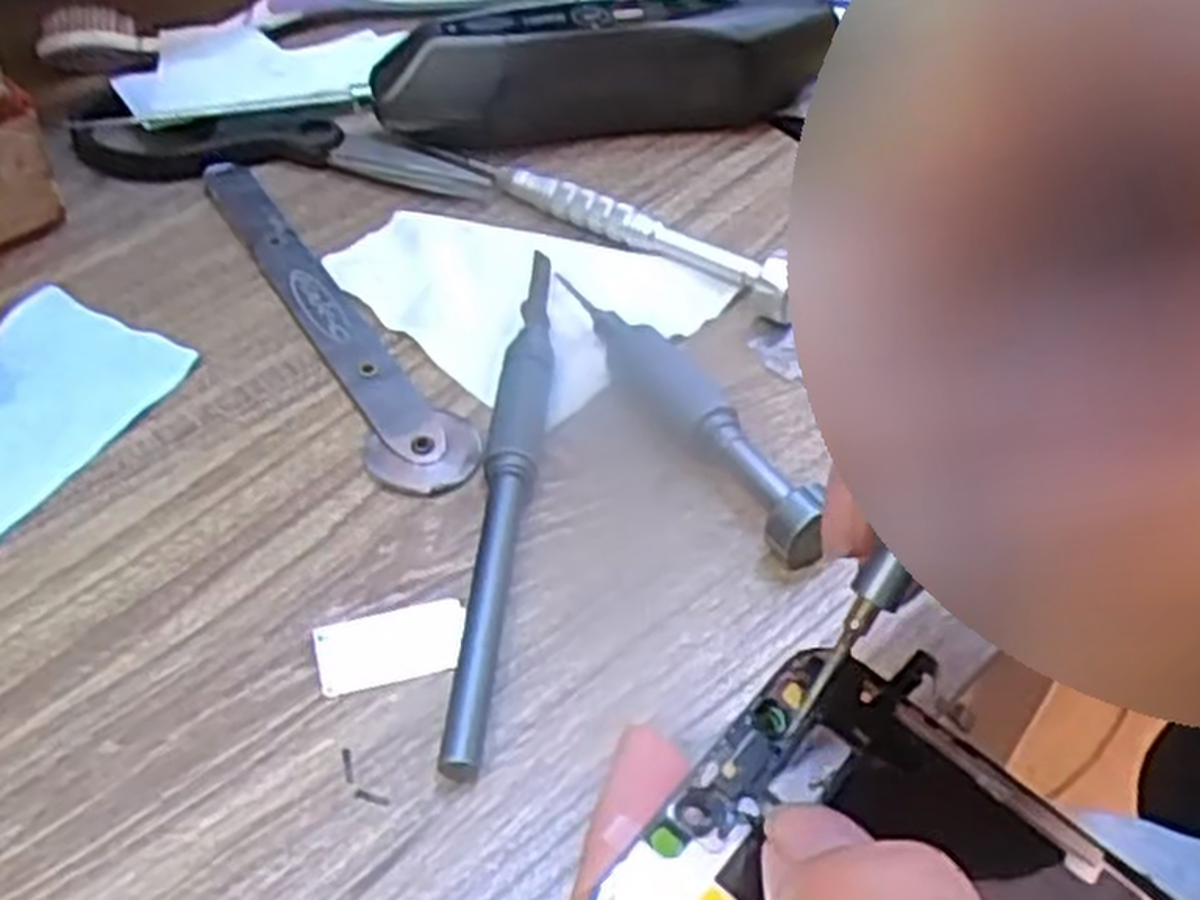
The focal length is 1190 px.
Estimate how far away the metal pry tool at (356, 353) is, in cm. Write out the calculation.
Opposite edges: (202, 176), (468, 480)
True size across the line of sight ≈ 10.8 cm
Size in the image = √((468 - 202)² + (480 - 176)²) = 404 px
Depth = focal length · true size / size in the image = 1190 · 10.8 / 404 = 31.8 cm
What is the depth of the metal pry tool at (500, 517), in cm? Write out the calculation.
Opposite edges: (550, 263), (450, 777)
True size across the line of sight ≈ 12.2 cm
Size in the image = √((550 - 450)² + (777 - 263)²) = 524 px
Depth = focal length · true size / size in the image = 1190 · 12.2 / 524 = 27.7 cm
